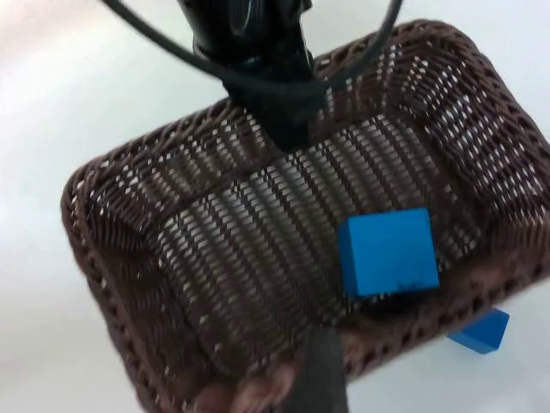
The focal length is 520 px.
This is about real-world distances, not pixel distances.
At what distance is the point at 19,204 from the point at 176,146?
157 mm

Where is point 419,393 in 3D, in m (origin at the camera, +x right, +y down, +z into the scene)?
(0.107, 0.127, 0.389)

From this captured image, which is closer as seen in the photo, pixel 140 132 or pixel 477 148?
pixel 477 148

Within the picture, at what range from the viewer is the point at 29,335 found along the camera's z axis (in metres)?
0.400

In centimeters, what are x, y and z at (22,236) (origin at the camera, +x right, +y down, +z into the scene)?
(-20.3, 1.2, 42.7)

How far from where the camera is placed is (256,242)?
419 mm

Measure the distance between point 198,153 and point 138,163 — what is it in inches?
1.78

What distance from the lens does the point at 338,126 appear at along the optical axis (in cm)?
45.1

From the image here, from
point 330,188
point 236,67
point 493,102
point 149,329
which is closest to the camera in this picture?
point 236,67

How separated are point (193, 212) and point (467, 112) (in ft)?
0.756

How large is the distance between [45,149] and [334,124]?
0.249 meters

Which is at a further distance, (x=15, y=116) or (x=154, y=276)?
(x=15, y=116)

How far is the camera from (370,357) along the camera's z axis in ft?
0.942

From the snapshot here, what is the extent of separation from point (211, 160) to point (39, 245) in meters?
0.156

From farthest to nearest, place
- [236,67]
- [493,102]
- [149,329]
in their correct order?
[493,102], [149,329], [236,67]

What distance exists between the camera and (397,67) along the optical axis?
1.376 feet

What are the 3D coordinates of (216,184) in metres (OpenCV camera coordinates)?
(-0.047, -0.031, 0.433)

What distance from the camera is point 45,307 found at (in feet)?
1.335

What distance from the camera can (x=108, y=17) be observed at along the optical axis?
1.654 feet

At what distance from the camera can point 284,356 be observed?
1.276ft

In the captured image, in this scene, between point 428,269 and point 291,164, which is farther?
point 291,164

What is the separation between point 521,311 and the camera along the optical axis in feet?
1.351

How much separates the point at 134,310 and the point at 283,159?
18.3 cm
